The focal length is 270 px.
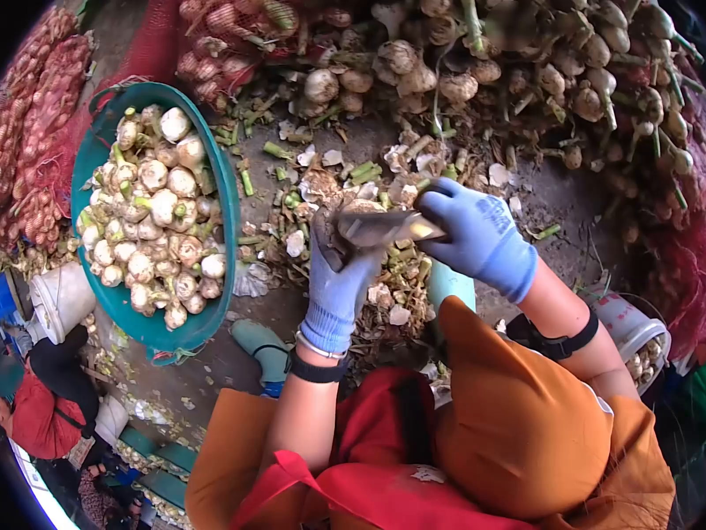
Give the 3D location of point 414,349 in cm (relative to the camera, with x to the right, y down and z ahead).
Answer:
(11.7, 16.2, 49.5)

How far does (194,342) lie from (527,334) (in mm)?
544

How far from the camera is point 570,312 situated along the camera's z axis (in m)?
0.22

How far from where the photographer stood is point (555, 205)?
1.440ft

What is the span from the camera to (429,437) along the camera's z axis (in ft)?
0.94

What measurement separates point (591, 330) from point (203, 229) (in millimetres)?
597

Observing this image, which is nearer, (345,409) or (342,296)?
(342,296)

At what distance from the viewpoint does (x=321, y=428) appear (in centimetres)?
27.9

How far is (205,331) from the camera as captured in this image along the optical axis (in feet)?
1.40

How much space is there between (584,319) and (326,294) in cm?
28.5

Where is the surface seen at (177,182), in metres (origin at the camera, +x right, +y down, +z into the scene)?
(-0.272, -0.126, 0.341)

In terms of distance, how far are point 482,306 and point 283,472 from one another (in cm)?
49.4

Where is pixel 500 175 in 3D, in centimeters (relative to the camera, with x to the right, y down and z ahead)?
(27.1, -16.8, 43.0)

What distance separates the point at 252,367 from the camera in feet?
2.24

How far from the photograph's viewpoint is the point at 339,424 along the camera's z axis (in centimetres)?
39.8

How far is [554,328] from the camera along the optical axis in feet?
0.74

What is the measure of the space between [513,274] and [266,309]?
518 millimetres

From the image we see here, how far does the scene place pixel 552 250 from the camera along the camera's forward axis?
0.47 meters

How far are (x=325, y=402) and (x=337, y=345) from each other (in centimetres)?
8.0
